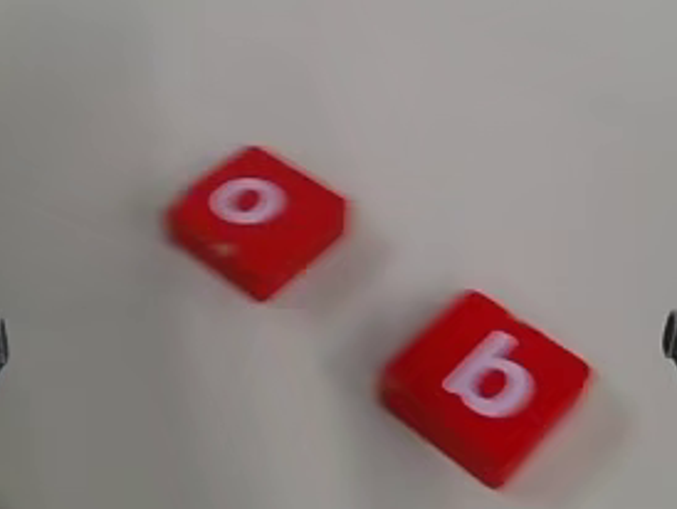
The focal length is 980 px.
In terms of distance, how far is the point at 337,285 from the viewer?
0.707 feet

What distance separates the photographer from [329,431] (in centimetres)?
18.9

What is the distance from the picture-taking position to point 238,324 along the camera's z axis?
208 mm

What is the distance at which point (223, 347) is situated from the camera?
0.204m

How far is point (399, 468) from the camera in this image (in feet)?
0.598

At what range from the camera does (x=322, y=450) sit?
7.29 inches

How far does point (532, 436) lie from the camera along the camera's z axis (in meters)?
0.181

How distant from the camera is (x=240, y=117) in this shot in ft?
0.840
